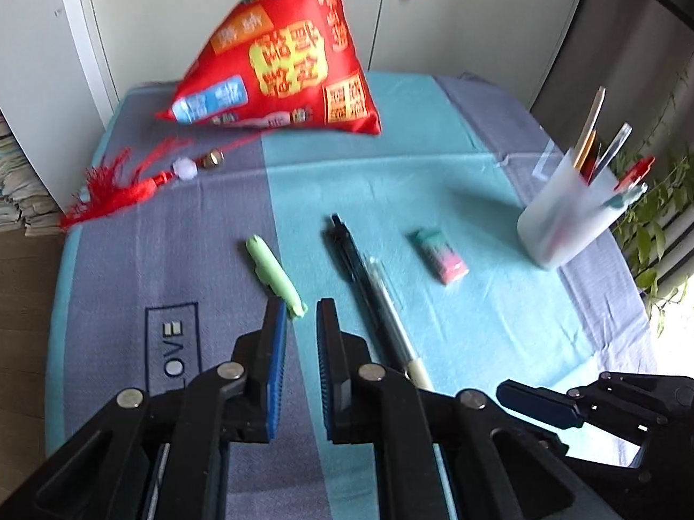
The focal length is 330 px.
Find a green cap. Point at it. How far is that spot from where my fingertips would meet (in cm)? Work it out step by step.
Where the fingertips would meet: at (304, 310), depth ≈ 13.1 cm
Green cap: at (277, 274), depth ≈ 21.8 cm
Ahead = object depth − fingertip depth = 21.8 − 13.1 = 8.7 cm
Right of the fingertips ≈ -1.9 cm
Down from the fingertips ≈ -0.2 cm
Distance = √(ahead² + right² + down²) = √(8.7² + (-1.9)² + (-0.2)²) = 8.9 cm
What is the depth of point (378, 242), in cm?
25.1
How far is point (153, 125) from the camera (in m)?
0.315
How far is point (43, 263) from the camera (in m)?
0.761
